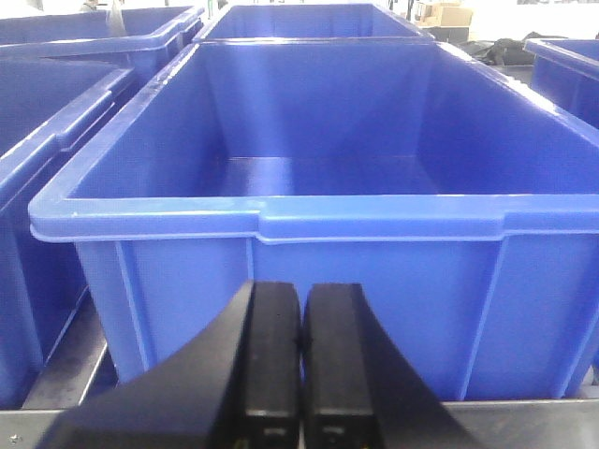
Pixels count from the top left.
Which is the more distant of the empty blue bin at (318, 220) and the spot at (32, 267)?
spot at (32, 267)

